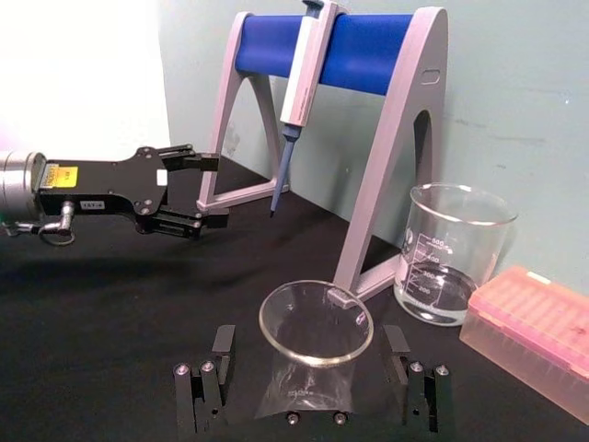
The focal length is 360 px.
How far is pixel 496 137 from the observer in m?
0.357

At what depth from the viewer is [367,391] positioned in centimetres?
28.2

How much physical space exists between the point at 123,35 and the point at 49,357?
0.850m

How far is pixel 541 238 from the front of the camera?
1.142ft

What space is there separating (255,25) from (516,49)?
294 mm

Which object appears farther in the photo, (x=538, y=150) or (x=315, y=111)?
(x=315, y=111)

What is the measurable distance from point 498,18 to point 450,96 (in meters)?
0.078

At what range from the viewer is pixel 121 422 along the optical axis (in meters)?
0.248

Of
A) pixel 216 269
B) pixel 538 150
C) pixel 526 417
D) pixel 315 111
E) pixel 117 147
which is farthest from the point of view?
pixel 117 147

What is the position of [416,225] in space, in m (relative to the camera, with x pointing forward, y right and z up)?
(0.333, 0.114, -0.004)

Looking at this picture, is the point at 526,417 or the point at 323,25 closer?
the point at 526,417

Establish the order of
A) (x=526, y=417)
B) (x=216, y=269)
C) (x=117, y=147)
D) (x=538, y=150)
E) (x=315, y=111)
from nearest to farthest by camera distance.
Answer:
(x=526, y=417) < (x=538, y=150) < (x=216, y=269) < (x=315, y=111) < (x=117, y=147)

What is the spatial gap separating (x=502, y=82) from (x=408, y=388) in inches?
12.77

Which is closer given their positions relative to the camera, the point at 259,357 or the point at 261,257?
the point at 259,357

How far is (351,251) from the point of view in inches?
13.71

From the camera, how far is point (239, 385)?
281 mm

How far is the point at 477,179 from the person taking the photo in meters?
0.382

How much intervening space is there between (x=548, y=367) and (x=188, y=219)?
308 mm

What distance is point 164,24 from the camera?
883mm

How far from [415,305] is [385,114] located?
184 mm

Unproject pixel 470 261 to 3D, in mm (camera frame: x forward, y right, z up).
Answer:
(318, 157, -35)

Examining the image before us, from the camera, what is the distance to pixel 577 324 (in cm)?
28.8

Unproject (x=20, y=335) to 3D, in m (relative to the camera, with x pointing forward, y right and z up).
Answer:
(0.313, -0.237, -0.100)
